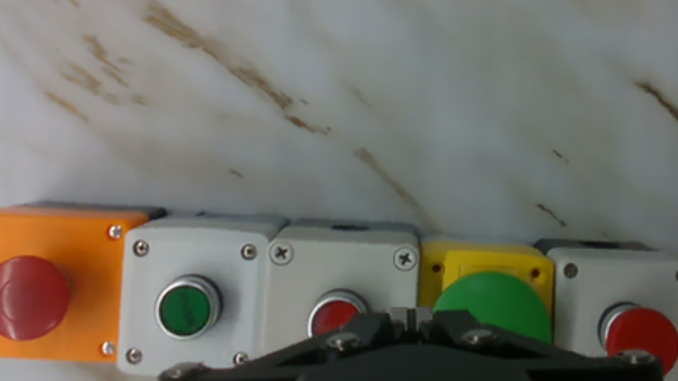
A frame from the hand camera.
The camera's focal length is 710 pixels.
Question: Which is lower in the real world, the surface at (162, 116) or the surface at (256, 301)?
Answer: the surface at (162, 116)

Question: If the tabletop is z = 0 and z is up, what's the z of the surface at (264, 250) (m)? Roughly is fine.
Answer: 0.07 metres

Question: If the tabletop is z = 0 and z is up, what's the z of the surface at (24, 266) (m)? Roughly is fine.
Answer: 0.08 metres

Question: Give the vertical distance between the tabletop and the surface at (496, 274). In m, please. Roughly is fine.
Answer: 0.08 metres

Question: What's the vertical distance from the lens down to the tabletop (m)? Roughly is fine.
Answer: 0.43 metres

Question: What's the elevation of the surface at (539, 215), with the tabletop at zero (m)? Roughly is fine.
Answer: 0.00 metres

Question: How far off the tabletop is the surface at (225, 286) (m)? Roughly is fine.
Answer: 0.07 metres

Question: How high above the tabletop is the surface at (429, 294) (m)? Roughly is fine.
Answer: 0.07 metres

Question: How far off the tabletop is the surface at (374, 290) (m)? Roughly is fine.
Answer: 0.08 metres

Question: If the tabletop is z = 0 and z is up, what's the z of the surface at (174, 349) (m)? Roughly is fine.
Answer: 0.07 metres

